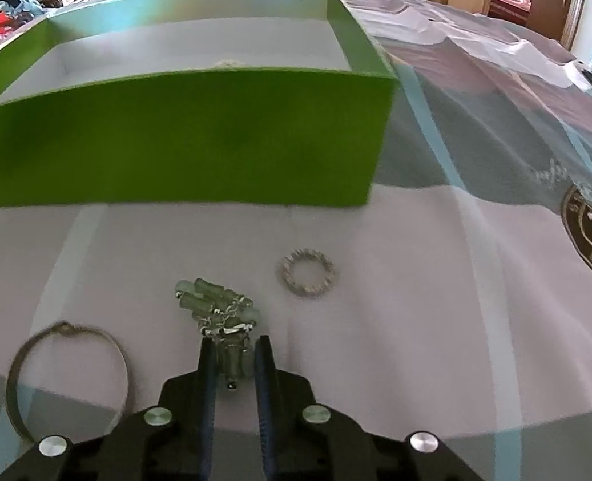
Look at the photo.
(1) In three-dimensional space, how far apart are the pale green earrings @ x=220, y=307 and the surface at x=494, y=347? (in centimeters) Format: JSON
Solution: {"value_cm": 12.3}
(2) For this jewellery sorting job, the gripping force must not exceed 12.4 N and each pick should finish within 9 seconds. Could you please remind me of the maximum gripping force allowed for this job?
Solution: The maximum gripping force allowed is 12.4 N.
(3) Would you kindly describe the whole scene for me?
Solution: A green box with a pale interior sits on a fabric surface with broad grey, pale and light blue stripes. In front of it are a small ring-shaped item, a thin metal hoop and a cluster of pale green beads. Two dark gripper fingers reach in from the bottom, close to the beads.
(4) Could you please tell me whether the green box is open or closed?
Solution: Open at the top
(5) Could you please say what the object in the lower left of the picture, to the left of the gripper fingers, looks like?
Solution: A thin, round metal hoop, like a bangle
